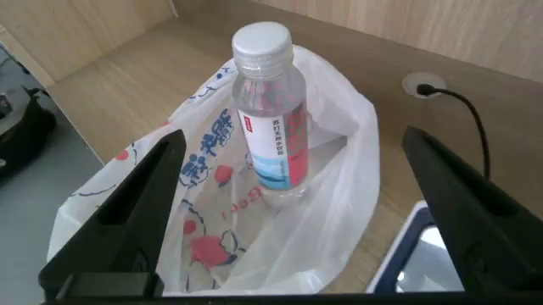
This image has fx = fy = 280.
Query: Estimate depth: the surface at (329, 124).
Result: 36 centimetres
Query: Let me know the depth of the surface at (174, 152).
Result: 11 centimetres
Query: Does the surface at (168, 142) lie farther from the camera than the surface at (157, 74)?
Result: No
